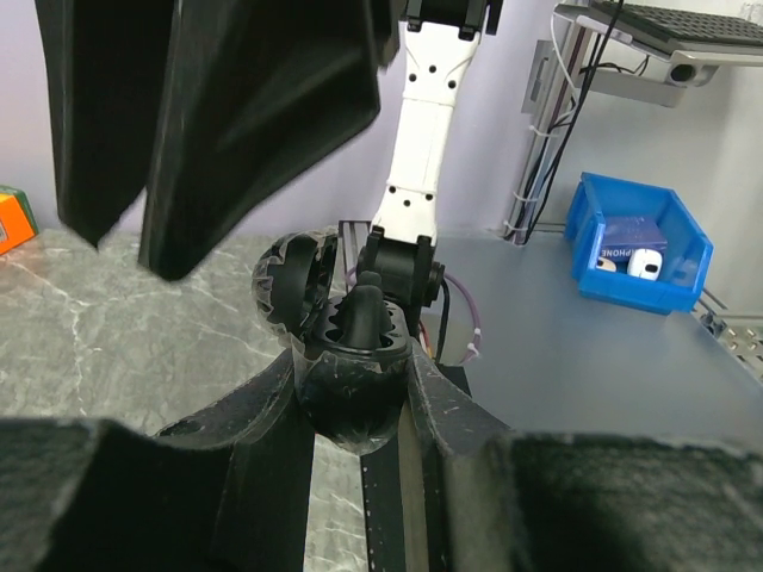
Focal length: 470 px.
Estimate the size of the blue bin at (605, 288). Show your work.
Physical size ≈ 22.7 cm
Edge pixels: (565, 228), (709, 262)
Size in the image = √((709 − 565)² + (262 − 228)²) = 148 px
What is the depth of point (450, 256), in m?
0.74
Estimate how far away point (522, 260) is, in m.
0.75
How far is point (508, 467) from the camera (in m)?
0.03
